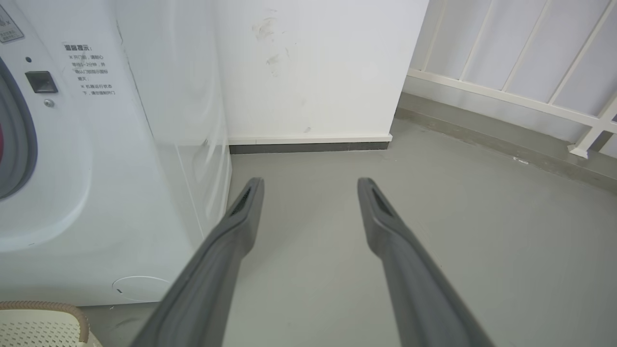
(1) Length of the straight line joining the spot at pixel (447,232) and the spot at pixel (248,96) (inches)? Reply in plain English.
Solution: Somewhere around 32.1 inches.
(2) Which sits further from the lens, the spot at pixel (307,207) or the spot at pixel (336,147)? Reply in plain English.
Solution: The spot at pixel (336,147) lies farther out.
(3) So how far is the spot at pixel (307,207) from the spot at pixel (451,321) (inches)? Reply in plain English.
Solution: 29.2 inches
